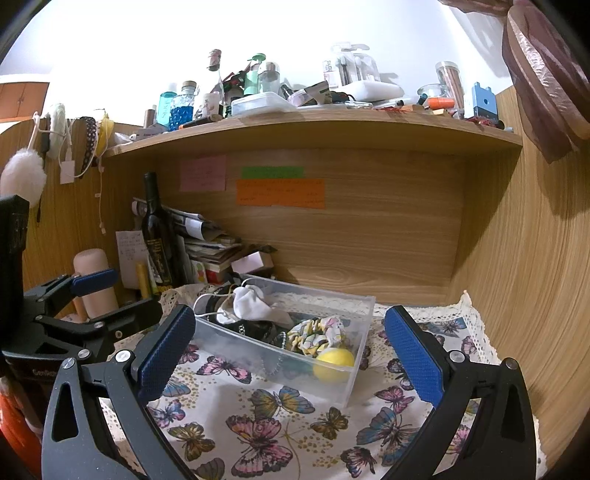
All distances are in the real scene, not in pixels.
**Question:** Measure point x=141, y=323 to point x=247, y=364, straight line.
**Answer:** 20.2 centimetres.

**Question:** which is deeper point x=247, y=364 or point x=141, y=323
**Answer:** Point x=247, y=364.

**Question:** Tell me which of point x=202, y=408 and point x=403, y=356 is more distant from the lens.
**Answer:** Point x=202, y=408.

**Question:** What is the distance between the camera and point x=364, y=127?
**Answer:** 25.8 centimetres.

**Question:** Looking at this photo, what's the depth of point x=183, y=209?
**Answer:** 58.4 centimetres.

